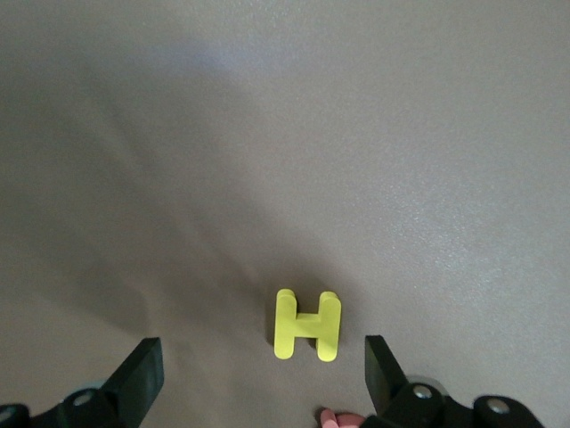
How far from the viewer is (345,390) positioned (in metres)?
0.17

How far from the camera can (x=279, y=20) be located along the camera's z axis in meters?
0.15

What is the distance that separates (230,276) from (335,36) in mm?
119

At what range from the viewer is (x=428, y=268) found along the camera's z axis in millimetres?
164

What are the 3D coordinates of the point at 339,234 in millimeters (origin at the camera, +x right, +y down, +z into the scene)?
(25, 9, 162)

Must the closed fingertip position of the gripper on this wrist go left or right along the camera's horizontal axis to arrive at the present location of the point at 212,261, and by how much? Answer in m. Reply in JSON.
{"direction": "left", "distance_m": 0.025}

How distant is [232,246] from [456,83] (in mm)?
125

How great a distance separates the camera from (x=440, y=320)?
167mm

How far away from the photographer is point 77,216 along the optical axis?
0.16 metres

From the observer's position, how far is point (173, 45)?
151 mm

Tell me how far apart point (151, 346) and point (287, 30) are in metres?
0.14

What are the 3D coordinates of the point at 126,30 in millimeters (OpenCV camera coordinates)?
(-70, -81, 150)

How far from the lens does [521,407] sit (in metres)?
0.10

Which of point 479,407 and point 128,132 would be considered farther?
point 128,132

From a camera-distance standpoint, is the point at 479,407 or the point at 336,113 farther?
the point at 336,113

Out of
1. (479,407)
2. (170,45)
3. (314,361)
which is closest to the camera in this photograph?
(479,407)

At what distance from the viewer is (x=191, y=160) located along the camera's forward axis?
15.7 centimetres

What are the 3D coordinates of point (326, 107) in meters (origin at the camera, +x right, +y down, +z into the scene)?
(0.018, -0.048, 0.154)

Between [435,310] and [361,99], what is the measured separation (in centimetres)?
10.6

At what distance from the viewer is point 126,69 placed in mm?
152

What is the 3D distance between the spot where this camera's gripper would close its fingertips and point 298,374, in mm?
27

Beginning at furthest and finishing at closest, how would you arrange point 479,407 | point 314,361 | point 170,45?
1. point 314,361
2. point 170,45
3. point 479,407

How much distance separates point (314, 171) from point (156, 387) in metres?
0.11

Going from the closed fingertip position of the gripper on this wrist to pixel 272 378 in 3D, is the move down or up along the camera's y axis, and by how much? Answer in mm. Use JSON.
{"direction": "down", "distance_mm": 22}

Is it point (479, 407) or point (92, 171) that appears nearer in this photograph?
point (479, 407)

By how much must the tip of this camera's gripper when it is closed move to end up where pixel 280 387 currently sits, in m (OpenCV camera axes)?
(0.008, 0.027, 0.009)

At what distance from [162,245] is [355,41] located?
12.8 centimetres
